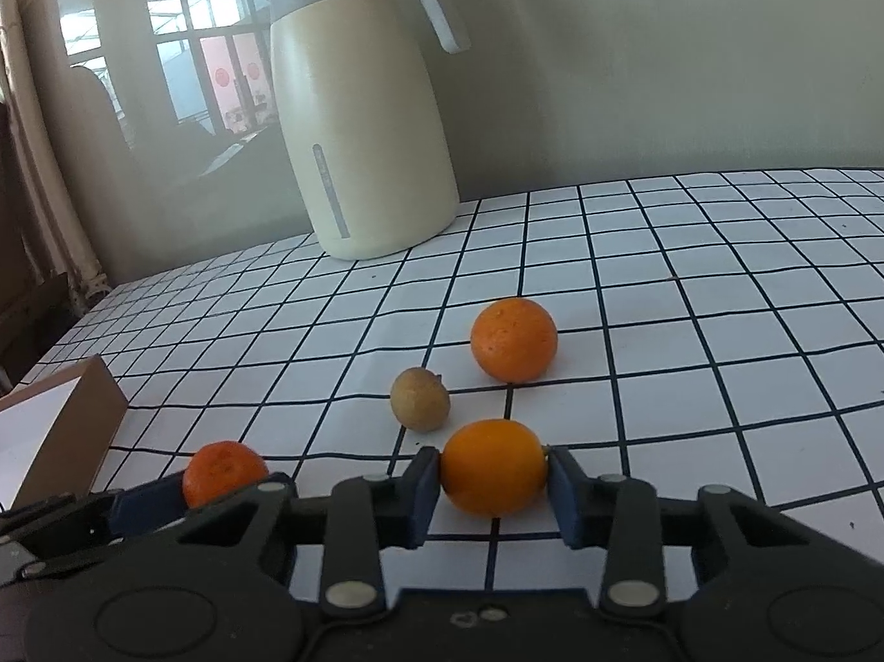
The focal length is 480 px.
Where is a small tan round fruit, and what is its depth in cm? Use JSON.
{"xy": [421, 405], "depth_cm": 19.5}
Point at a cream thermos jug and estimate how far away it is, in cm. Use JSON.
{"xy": [357, 109], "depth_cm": 31.6}
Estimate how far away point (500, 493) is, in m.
0.133
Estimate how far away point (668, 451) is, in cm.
17.2
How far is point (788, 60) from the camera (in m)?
0.356
